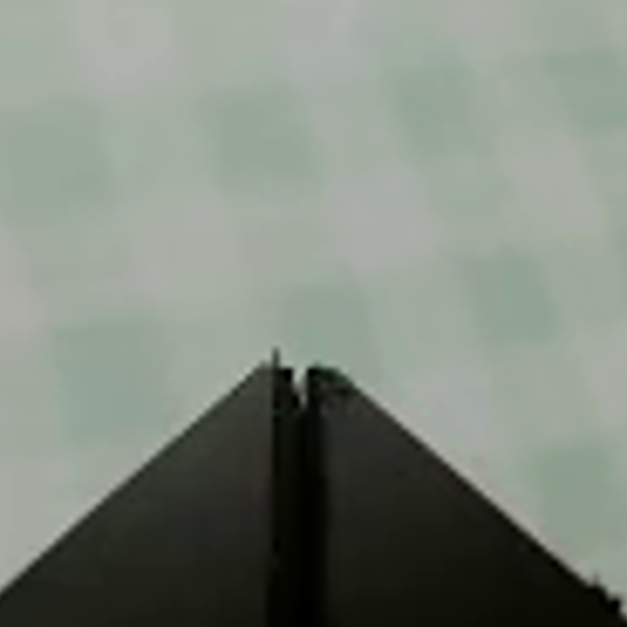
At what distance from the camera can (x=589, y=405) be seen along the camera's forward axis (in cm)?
58.7

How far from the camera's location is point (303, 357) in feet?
1.776

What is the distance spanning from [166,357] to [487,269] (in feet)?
0.428

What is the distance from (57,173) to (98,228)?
0.072 ft

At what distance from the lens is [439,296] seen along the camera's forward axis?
0.574m

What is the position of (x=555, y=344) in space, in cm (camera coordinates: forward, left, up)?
(58.9, -8.7, -1.1)

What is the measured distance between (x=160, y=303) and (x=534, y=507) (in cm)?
14.7

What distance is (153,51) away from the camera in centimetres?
55.4

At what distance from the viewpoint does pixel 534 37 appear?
0.632m

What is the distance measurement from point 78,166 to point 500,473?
176mm

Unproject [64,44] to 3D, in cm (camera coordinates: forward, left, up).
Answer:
(53.9, 8.2, 8.9)

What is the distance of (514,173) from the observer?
60.7 centimetres

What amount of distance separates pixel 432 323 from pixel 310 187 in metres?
0.064

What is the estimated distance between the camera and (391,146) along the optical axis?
58.6 cm

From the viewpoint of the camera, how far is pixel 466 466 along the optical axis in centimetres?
55.6

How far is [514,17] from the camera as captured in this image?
63.2cm

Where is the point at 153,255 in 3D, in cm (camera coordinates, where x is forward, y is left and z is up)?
(53.0, 5.2, 1.9)

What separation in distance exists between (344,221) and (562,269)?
0.292 ft
